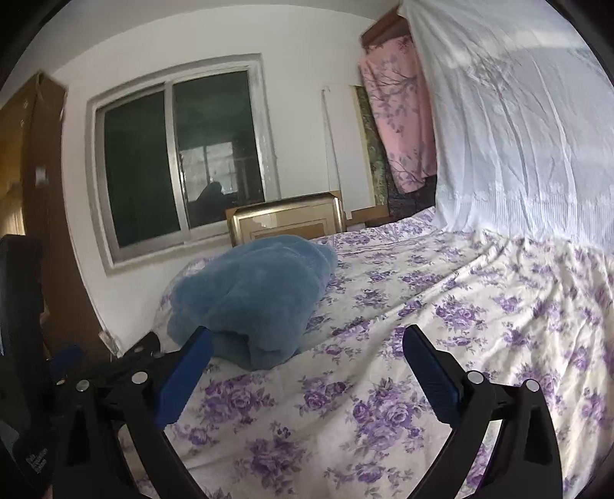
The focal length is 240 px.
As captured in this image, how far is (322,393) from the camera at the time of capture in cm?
19.5

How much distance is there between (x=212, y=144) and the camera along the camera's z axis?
1193 millimetres

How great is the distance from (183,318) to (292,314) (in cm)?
13.8

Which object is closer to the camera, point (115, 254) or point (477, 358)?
point (477, 358)

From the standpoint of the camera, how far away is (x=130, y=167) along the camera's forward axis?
1.06 metres

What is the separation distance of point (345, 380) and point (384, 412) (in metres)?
0.05

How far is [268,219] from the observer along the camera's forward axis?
4.108ft

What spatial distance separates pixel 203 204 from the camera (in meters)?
1.28

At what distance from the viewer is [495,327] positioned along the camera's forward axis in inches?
8.51

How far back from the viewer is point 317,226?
4.359 ft

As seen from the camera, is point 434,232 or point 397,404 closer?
point 397,404

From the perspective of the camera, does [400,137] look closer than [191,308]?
No

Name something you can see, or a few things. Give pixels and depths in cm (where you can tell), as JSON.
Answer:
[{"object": "white curtain", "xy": [518, 134]}, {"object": "gold-framed board", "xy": [291, 223], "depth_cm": 128.9}, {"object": "blue fluffy garment", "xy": [253, 299], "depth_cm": 24.8}, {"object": "pink cloth", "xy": [399, 115], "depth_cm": 103.8}, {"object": "window", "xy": [180, 161]}]

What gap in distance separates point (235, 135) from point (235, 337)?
133.4 centimetres

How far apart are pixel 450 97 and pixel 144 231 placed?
167.9 centimetres

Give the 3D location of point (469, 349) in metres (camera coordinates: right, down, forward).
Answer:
(0.173, 0.095, 0.201)

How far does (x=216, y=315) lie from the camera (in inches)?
9.67

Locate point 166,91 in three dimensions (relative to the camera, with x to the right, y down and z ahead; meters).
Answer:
(-0.877, -1.042, 0.973)
